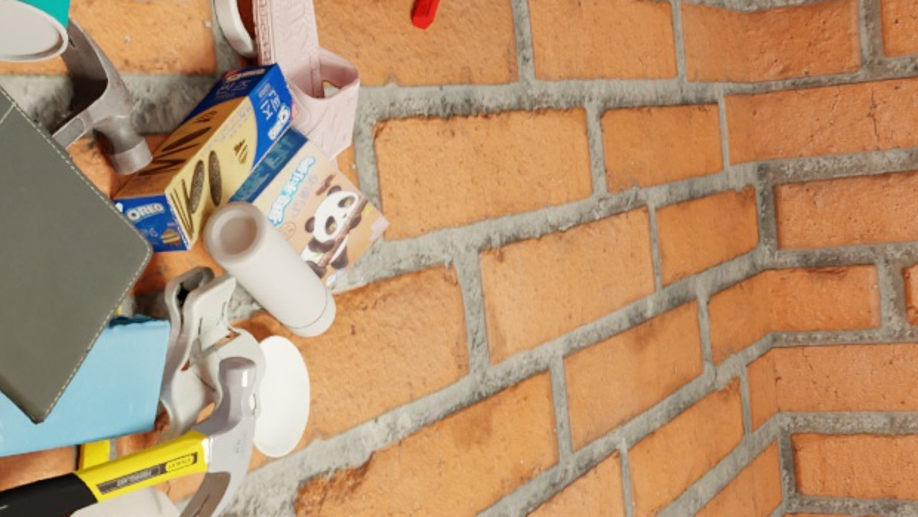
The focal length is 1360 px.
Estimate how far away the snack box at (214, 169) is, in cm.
111.0
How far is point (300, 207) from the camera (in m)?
1.196
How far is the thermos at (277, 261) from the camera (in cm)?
113.9
